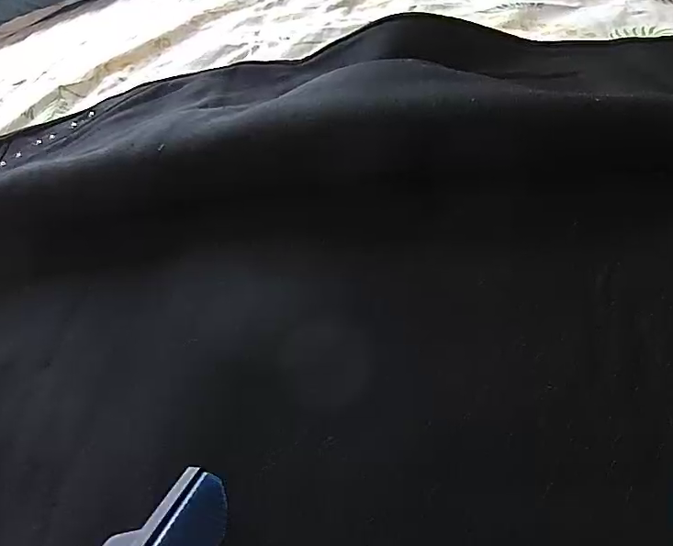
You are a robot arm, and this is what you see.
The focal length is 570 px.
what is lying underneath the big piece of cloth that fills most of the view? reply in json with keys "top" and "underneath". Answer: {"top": "black cloth", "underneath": "whitish patterned fabric"}
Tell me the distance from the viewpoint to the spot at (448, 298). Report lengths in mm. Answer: 181 mm.
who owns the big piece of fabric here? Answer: can't tell from the photo
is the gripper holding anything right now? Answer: nothing that can be seen
